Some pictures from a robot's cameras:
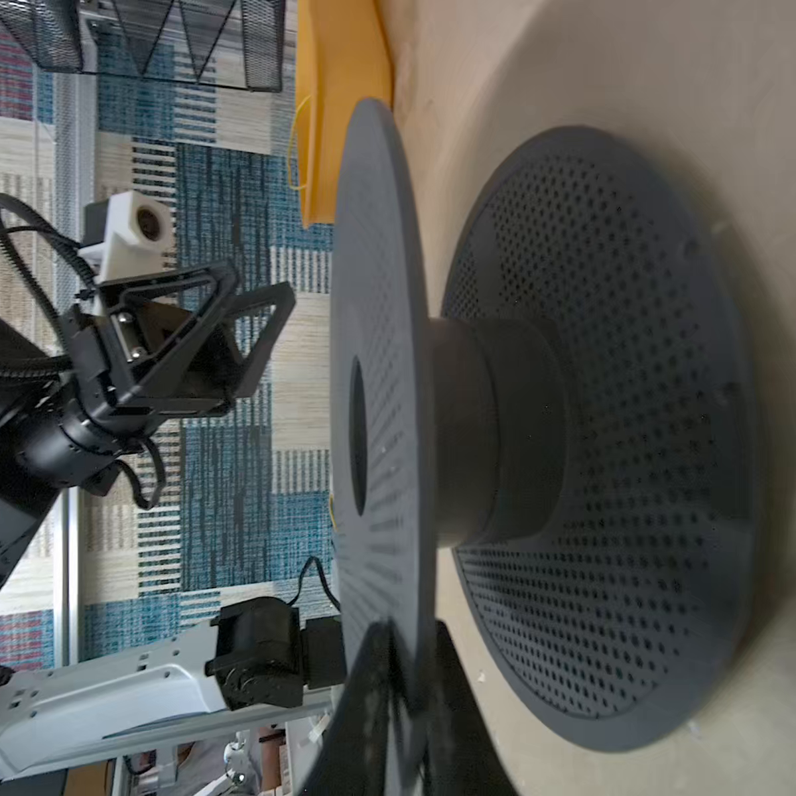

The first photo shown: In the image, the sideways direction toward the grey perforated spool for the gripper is right.
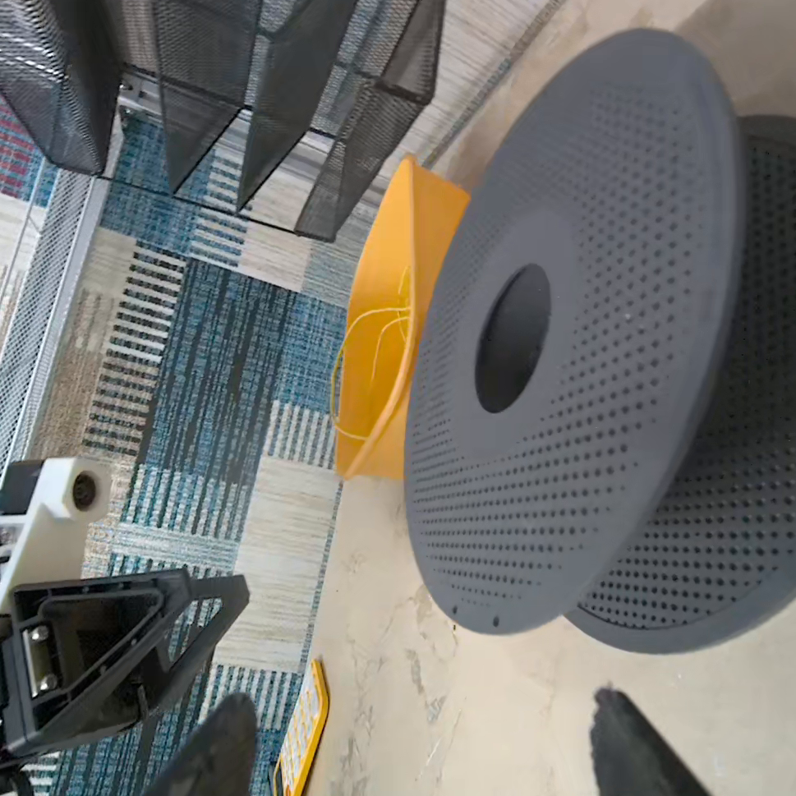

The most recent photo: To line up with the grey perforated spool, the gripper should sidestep right.
